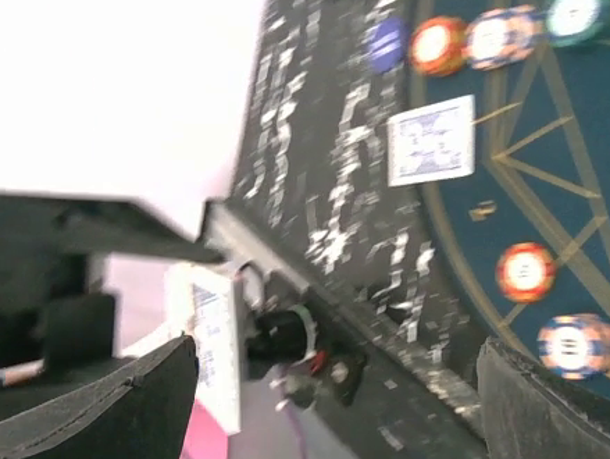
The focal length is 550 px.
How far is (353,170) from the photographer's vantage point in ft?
1.847

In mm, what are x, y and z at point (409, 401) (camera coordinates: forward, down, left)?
(495, 161, -98)

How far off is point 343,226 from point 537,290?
9.57 inches

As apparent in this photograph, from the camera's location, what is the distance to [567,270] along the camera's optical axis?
36.0 cm

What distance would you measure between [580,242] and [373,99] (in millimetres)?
257

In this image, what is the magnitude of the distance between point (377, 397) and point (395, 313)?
9.1 centimetres

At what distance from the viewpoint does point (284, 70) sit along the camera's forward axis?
2.215ft

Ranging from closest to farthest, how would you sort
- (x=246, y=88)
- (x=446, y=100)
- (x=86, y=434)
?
(x=86, y=434) < (x=446, y=100) < (x=246, y=88)

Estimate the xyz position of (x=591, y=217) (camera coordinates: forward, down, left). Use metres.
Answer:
(0.348, -0.008, -0.188)

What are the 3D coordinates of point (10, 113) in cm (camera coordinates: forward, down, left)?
(66.9, -13.4, 34.4)

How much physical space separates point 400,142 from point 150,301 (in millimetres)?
538

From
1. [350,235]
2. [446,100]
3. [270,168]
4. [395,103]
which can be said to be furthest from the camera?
[270,168]

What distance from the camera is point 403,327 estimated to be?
49.9 centimetres

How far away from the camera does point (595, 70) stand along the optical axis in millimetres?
349

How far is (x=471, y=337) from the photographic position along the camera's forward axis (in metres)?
0.431

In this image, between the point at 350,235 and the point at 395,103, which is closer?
the point at 395,103

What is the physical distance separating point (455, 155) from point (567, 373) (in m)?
0.195

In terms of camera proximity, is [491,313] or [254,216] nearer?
[491,313]

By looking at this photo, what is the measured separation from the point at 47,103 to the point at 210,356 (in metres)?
0.553

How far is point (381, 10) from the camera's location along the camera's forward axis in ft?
1.732

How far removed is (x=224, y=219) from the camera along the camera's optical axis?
0.818m

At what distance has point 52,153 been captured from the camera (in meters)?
0.709

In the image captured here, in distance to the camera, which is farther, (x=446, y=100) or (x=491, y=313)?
(x=446, y=100)
